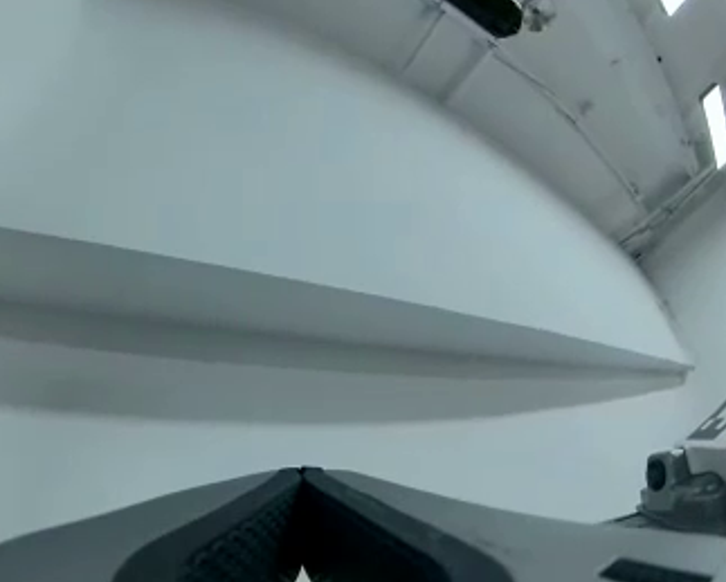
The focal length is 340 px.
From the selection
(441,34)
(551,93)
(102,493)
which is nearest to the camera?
(102,493)

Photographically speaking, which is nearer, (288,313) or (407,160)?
(288,313)

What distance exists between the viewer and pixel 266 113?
2.139 ft

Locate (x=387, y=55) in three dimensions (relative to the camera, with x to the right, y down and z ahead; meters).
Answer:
(0.169, -1.223, 1.602)

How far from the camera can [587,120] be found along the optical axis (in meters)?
2.37

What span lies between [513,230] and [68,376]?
120.1 cm

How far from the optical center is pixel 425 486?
53.5 cm

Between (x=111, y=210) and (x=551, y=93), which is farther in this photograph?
(x=551, y=93)

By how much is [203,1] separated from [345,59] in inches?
25.69

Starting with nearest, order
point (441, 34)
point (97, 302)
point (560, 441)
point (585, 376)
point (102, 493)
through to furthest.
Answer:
point (102, 493)
point (97, 302)
point (560, 441)
point (585, 376)
point (441, 34)

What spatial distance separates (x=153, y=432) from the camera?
0.34 metres

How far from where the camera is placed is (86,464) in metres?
0.28

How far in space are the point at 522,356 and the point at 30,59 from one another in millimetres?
1256

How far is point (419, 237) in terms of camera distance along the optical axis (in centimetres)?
67.5

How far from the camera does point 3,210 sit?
0.23m

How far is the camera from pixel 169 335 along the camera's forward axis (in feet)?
1.39

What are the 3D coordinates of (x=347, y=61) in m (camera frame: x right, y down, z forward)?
(-0.035, -1.019, 1.367)

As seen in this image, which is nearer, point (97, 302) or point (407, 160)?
point (97, 302)

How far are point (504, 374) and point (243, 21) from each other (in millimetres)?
1496

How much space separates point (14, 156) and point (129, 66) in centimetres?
36.7

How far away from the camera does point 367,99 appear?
3.618 feet

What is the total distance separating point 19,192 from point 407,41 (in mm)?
1860

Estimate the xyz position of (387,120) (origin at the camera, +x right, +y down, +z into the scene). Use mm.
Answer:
(95, -559, 1070)
